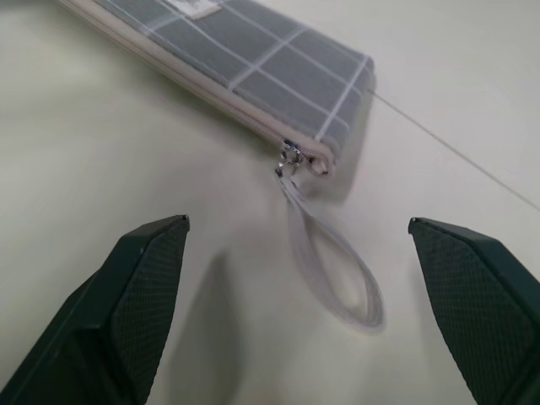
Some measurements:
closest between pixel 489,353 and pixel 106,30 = pixel 489,353
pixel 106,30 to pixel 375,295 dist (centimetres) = 16.2
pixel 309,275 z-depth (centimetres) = 12.5
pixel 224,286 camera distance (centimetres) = 11.7
